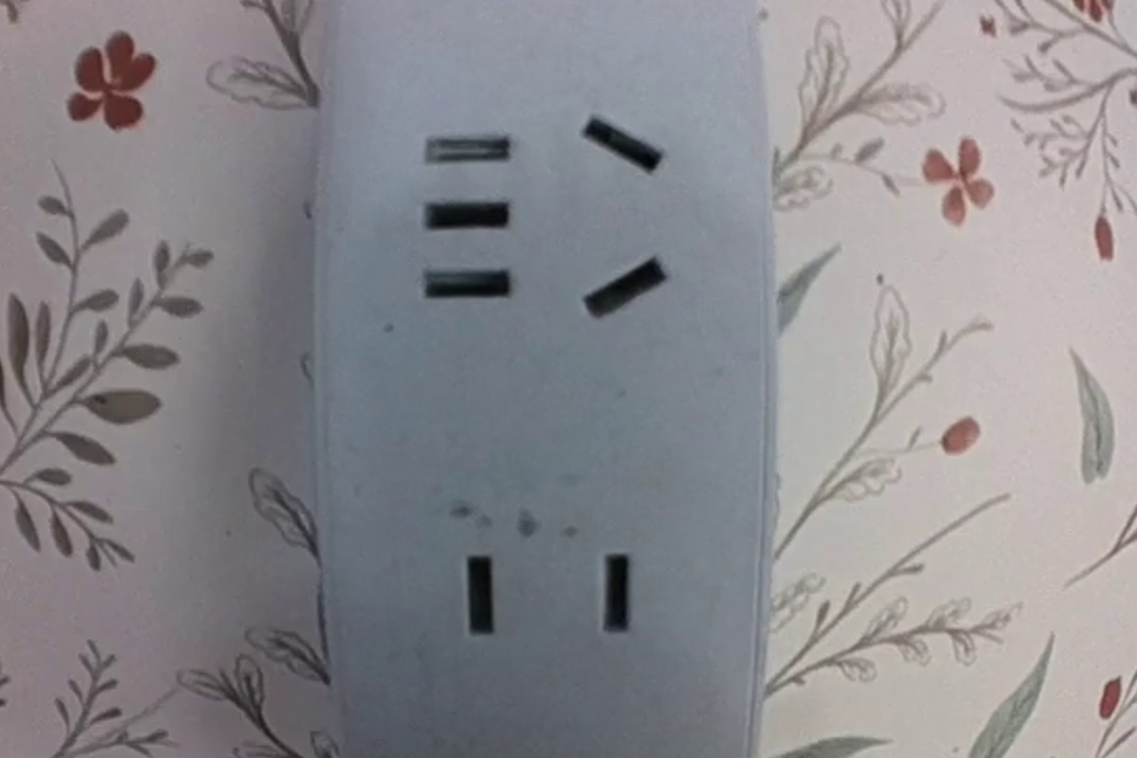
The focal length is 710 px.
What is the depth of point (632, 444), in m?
0.064
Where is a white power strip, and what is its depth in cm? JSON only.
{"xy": [548, 309], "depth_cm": 6.3}
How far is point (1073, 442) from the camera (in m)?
0.106
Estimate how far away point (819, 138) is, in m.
0.095
